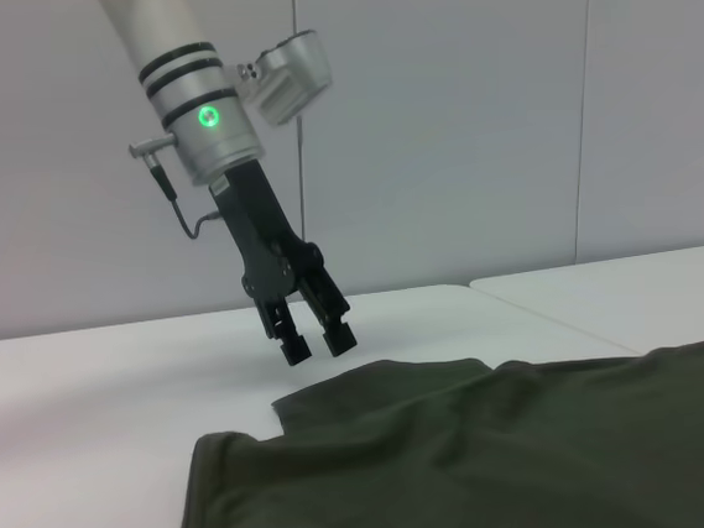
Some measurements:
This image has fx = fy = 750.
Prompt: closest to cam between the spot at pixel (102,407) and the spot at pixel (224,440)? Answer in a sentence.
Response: Comparing the spot at pixel (102,407) with the spot at pixel (224,440), the nearer to the camera is the spot at pixel (224,440).

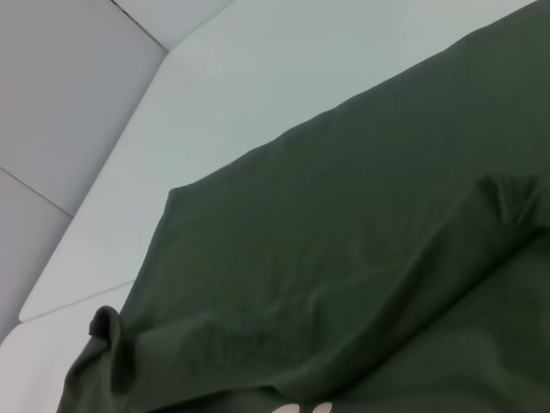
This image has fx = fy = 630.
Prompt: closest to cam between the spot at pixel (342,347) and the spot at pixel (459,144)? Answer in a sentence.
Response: Comparing the spot at pixel (342,347) with the spot at pixel (459,144), the nearer to the camera is the spot at pixel (342,347).

